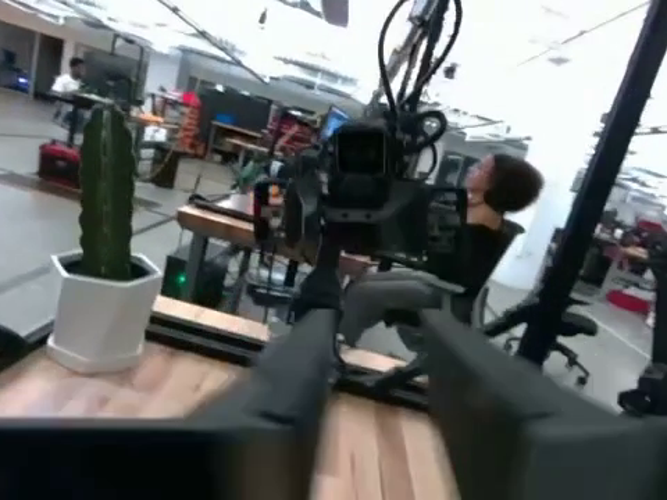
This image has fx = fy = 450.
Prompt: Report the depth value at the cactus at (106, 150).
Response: It's roughly 57.5 centimeters from the lens.

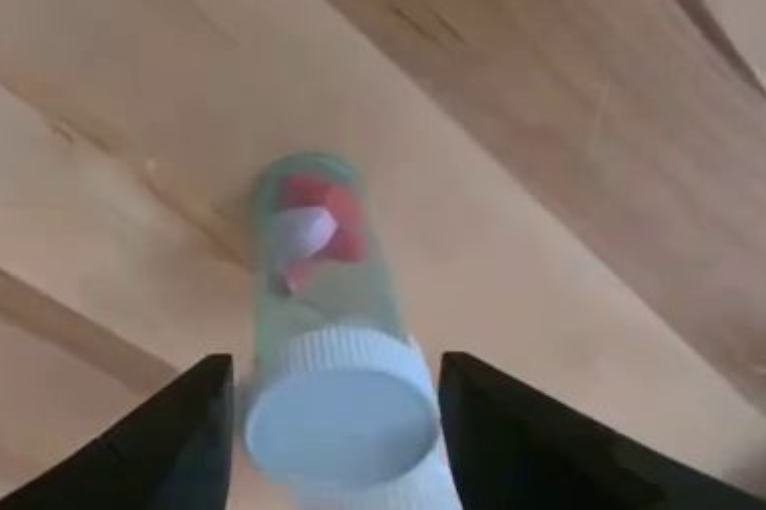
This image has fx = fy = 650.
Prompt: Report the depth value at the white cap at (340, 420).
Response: It's roughly 8.5 centimeters from the lens.

